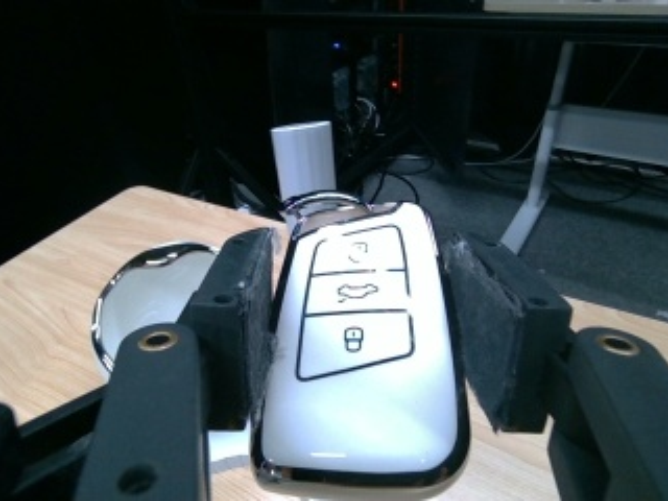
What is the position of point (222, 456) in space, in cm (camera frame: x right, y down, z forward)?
(-8.0, 14.7, 32.1)

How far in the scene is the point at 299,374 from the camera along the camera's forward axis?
8.8cm

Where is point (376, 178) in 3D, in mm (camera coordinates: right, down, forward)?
(183, -310, 1960)

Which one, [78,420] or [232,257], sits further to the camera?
[232,257]

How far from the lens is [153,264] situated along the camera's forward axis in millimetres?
323

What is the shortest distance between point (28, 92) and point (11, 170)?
0.609 feet

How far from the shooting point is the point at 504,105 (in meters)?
1.913

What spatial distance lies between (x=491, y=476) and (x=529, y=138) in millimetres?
1826

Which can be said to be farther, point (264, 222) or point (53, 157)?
point (53, 157)

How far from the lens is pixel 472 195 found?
5.894 ft

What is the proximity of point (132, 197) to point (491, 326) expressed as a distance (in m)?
0.682

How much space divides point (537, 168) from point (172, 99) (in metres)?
1.226

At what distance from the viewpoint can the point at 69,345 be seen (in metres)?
0.441

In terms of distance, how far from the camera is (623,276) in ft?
4.512

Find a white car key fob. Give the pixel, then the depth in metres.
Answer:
[355, 353], 0.089 metres

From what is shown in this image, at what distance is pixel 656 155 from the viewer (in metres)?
1.376

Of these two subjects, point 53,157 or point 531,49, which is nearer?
point 53,157

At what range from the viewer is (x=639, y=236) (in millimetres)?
1514
